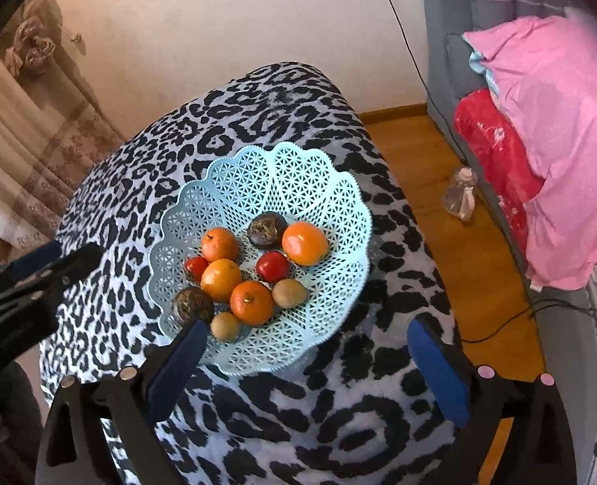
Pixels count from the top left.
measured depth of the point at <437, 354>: 8 cm
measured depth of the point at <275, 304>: 22 cm
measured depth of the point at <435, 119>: 112 cm
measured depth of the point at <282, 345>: 19 cm
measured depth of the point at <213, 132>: 37 cm
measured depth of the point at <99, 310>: 30 cm
